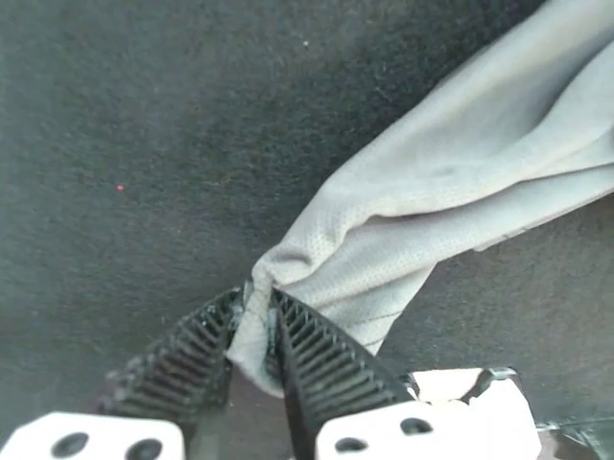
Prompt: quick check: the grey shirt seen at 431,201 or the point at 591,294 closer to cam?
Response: grey shirt seen at 431,201

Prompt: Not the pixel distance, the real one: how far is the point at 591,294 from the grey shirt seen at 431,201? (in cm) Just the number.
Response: 10.2

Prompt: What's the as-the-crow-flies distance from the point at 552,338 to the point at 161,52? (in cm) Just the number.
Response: 19.2

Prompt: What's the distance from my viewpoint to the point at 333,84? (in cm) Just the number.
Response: 13.3

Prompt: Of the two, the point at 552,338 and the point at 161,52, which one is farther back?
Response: point at 552,338

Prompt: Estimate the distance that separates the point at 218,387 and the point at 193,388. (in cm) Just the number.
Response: 0.8

